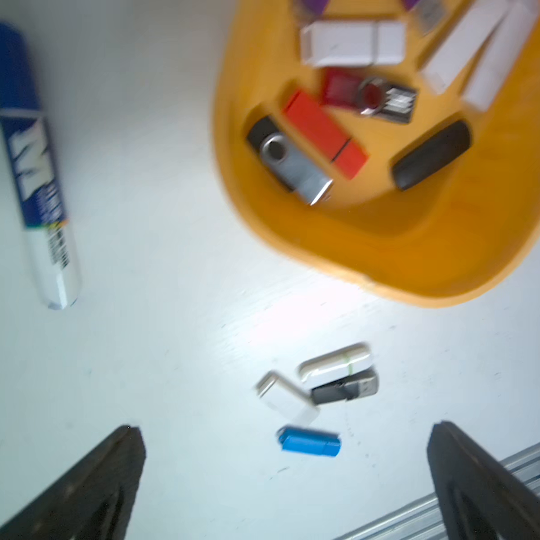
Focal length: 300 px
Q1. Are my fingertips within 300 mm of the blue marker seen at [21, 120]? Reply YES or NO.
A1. YES

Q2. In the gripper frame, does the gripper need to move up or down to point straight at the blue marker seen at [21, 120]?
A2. up

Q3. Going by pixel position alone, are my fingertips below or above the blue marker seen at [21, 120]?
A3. below

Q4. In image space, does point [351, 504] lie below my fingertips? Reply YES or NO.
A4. YES

